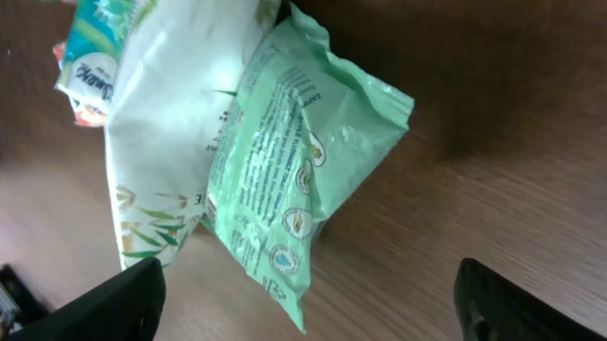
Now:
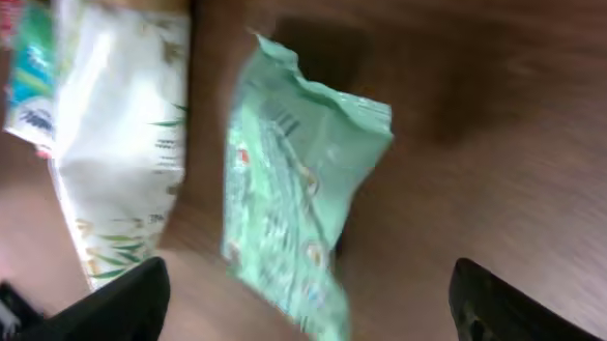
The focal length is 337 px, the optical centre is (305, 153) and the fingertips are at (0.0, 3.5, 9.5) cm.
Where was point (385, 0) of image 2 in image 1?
out of view
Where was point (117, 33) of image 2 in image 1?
out of view
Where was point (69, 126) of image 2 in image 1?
[132, 81]
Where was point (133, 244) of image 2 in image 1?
[173, 224]
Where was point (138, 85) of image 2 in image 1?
[219, 42]
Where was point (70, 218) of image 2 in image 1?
[113, 185]
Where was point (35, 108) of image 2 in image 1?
[93, 65]
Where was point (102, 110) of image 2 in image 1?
[172, 65]
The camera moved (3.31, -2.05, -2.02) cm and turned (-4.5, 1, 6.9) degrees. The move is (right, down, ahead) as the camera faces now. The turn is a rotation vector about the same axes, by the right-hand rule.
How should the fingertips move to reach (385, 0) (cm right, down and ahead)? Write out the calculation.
Match in image 1: out of view, so can't triangulate
Estimated depth ≈ 12.3 cm
Right of the camera = (x − centre x) × depth ÷ focal length = (385 − 305) × 12.3 ÷ 337 = 2.9 cm
Down from the camera = (y − centre y) × depth ÷ focal length = (0 − 153) × 12.3 ÷ 337 = -5.6 cm
From the fingertips = (right, down, depth) − fingertips = (2.9, -5.6, 12.3) − (0.0, 3.5, 9.5) = (2.9, -9.1, 2.8) cm
Between the fingers? no
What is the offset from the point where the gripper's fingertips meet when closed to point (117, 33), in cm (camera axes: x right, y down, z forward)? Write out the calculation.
Match in image 1: out of view, so can't triangulate
Estimated depth ≈ 13.8 cm
Right of the camera = (x − centre x) × depth ÷ focal length = (117 − 305) × 13.8 ÷ 337 = -7.7 cm
Down from the camera = (y − centre y) × depth ÷ focal length = (33 − 153) × 13.8 ÷ 337 = -4.9 cm
From the fingertips = (right, down, depth) − fingertips = (-7.7, -4.9, 13.8) − (0.0, 3.5, 9.5) = (-7.7, -8.4, 4.3) cm
Between the fingers? no
